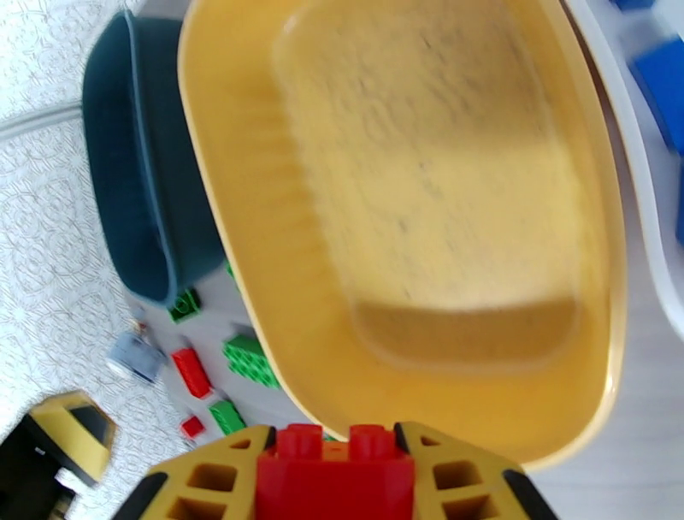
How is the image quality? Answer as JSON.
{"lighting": "bright, washed out at upper left", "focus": "somewhat soft"}
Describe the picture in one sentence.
A yellow gripper holds a red studded brick beside an empty yellow tub, with a dark teal container, scattered red and green bricks, and blue pieces around it.
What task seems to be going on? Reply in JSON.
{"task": "moving or sorting toy bricks, possibly into containers"}
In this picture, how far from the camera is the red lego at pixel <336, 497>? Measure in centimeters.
5.7 centimeters.
